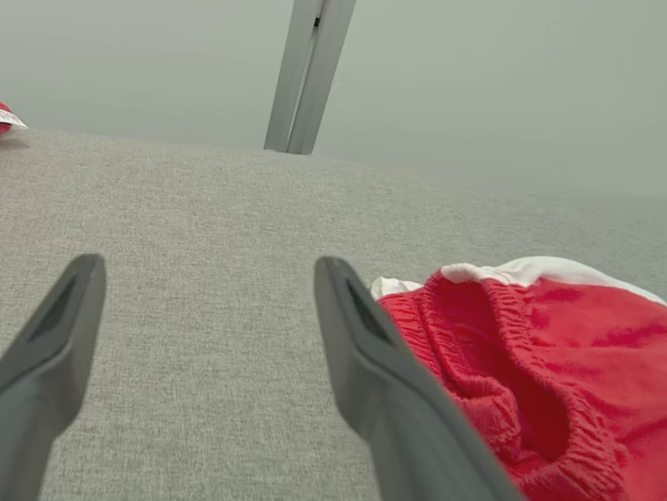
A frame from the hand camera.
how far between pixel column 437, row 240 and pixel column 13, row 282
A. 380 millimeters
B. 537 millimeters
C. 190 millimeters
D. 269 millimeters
D
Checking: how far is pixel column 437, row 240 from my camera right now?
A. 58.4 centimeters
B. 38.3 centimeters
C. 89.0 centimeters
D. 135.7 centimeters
B
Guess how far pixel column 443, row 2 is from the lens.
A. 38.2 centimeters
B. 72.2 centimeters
B
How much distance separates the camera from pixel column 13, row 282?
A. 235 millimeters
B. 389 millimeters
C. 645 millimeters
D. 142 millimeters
A
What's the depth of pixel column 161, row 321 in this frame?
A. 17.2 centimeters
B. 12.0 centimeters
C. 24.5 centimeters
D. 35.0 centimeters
C
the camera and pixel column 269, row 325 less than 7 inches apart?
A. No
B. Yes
A
